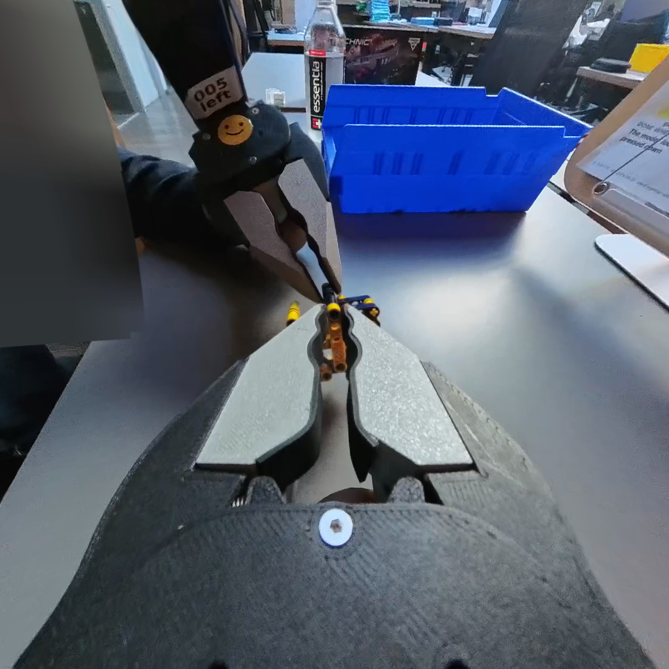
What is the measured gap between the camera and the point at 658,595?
0.139 m

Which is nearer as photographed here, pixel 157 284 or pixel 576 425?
pixel 576 425

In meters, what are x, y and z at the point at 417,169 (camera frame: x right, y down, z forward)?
(0.100, -0.197, 0.337)

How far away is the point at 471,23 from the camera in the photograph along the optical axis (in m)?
3.920

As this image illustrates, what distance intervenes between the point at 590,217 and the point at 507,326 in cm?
29.4

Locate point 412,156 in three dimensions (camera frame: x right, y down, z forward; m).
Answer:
(0.090, -0.205, 0.323)

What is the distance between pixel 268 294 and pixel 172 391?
11.8 cm

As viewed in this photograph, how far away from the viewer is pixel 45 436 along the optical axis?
18.0cm

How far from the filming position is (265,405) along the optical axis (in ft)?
0.259

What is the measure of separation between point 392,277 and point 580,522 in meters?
0.229

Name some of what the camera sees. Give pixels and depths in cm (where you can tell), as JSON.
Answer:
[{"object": "loose yellow peg", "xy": [293, 311]}, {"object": "blue bin", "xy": [445, 163], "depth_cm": 33.2}]

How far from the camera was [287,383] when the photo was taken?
0.087m

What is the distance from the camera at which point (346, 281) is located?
0.951 feet

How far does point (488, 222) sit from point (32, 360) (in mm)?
560

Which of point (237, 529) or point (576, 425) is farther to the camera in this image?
point (576, 425)

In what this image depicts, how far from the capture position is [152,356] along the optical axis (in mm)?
223

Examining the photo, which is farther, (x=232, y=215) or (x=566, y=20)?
(x=566, y=20)

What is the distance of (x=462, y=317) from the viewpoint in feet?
0.855
